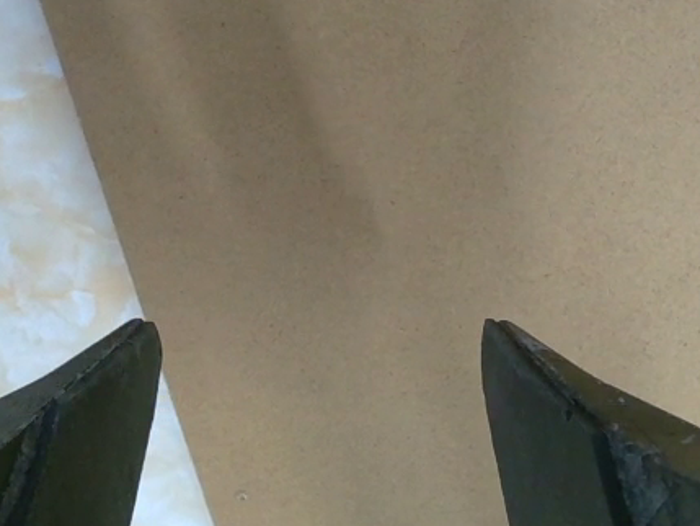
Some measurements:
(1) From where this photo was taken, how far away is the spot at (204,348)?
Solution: Estimated at 221 mm.
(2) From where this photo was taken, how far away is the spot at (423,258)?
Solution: Estimated at 201 mm.
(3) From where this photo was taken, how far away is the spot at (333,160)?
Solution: Estimated at 190 mm.
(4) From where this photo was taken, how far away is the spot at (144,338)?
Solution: Estimated at 134 mm.
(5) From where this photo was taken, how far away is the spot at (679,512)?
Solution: Estimated at 68 mm.
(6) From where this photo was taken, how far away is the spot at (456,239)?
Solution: Estimated at 198 mm.
